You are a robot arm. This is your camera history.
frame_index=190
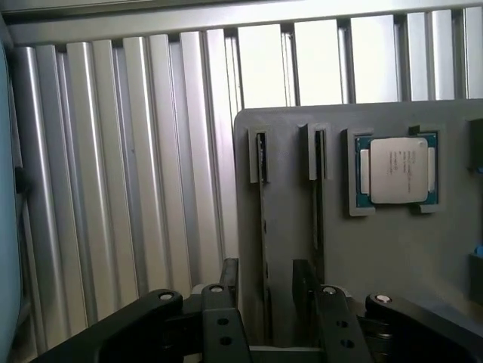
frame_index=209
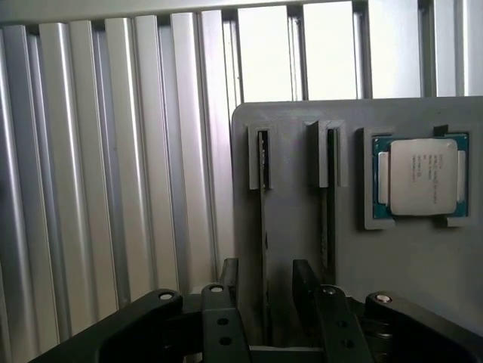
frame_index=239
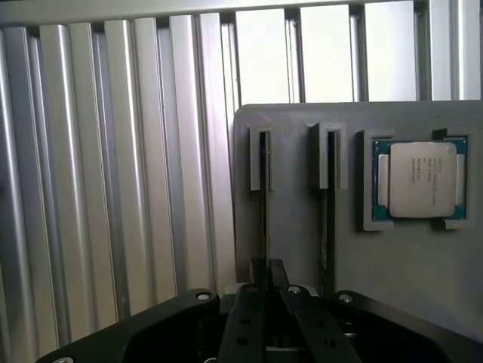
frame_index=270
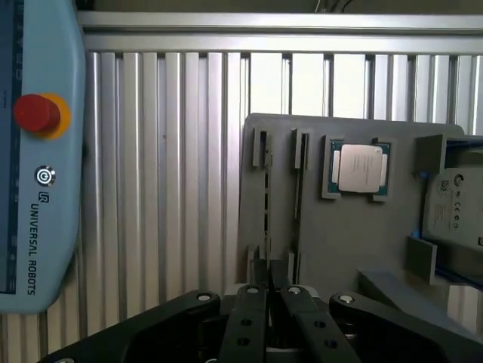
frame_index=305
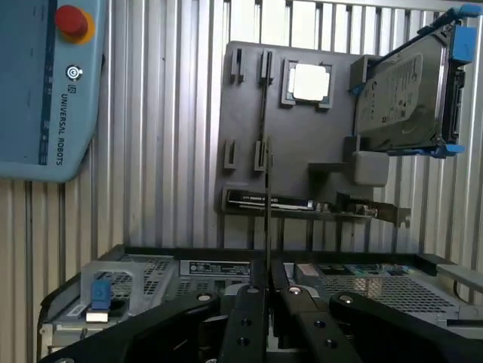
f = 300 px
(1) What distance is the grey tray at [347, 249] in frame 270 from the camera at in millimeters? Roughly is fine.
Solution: 282
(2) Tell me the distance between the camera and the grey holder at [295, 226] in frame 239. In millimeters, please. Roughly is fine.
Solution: 179
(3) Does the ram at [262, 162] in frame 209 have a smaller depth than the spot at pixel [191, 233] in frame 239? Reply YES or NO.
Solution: YES
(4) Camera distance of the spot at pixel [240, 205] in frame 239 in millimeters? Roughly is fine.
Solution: 182
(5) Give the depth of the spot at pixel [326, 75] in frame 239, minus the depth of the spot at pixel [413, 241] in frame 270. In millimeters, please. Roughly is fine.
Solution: -89
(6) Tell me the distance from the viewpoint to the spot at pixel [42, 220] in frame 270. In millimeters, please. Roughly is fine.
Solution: 248
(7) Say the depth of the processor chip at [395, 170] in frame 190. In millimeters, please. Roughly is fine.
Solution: 191
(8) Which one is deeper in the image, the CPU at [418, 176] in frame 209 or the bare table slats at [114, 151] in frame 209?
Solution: bare table slats
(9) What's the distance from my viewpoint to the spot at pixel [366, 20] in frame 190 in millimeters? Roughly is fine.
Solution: 209
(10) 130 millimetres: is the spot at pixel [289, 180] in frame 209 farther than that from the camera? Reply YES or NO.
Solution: YES
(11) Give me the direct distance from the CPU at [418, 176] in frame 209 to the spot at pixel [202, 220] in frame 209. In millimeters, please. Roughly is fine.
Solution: 128
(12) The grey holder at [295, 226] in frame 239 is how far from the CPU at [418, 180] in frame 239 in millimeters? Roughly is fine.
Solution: 72
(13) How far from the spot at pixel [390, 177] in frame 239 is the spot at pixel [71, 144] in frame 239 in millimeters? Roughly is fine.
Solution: 193
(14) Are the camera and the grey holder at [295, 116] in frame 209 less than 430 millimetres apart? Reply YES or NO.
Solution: YES
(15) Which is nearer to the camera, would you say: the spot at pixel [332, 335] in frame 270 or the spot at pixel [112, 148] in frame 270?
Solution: spot at pixel [332, 335] in frame 270
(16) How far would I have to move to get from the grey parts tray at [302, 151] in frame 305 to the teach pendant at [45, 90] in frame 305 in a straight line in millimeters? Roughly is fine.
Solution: 306
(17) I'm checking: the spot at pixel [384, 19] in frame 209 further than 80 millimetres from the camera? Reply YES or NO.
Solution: YES
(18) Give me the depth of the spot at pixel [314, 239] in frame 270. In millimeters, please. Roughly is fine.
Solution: 281
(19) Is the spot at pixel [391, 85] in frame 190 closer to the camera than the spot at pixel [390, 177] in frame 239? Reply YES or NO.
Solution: NO
